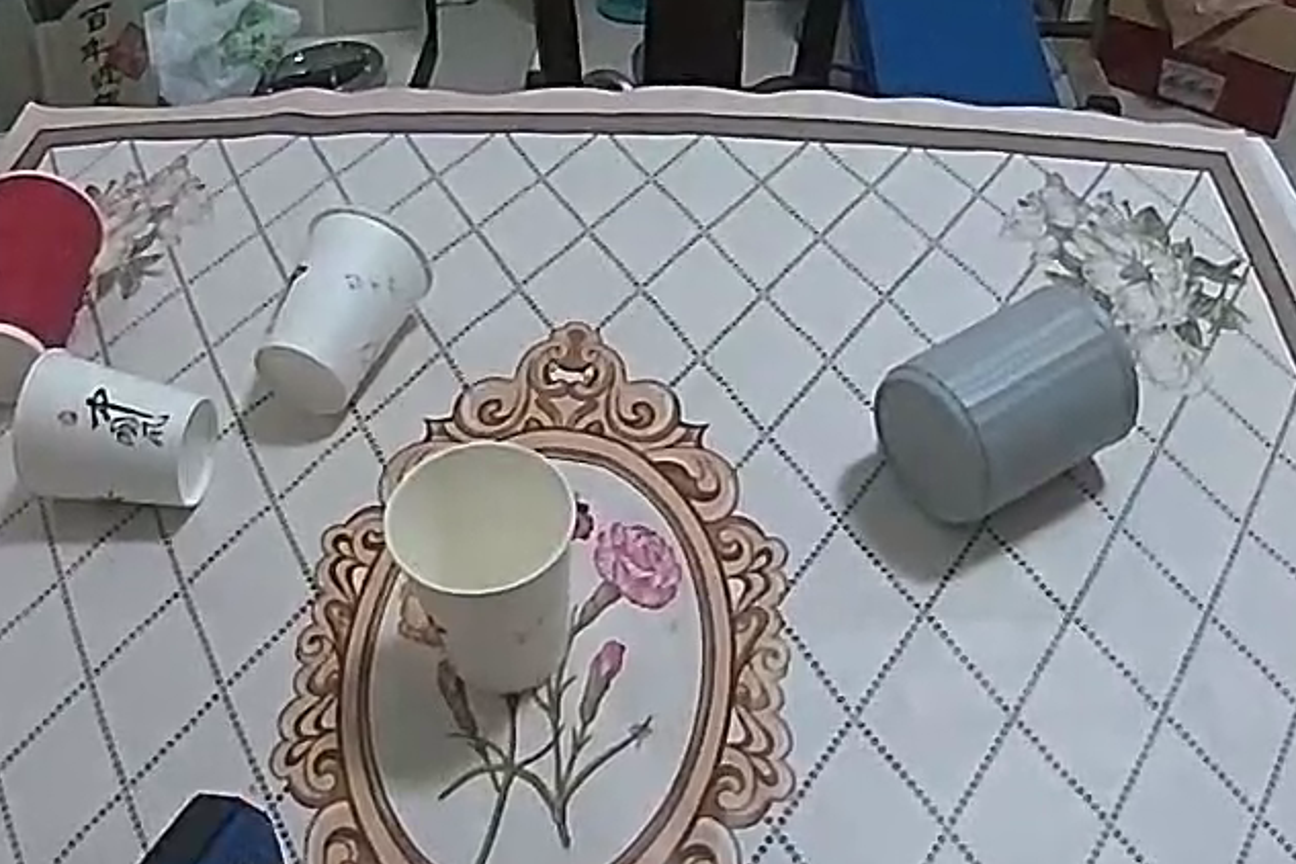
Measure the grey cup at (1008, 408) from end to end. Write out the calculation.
Actual size ≈ 12.6 cm
Endpoints: (891, 476), (1127, 340)
Size in the image = √((1127 - 891)² + (476 - 340)²) = 272 px
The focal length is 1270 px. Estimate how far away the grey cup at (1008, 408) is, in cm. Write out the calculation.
Distance = focal length × actual size / size in the image = 1270 × 12.6 / 272 = 58.8 cm
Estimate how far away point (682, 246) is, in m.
0.711
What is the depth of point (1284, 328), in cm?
70.7
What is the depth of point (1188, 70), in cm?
218.4
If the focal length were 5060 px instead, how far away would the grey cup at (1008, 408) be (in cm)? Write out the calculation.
Distance = focal length × actual size / size in the image = 5060 × 12.6 / 272 = 234.4 cm
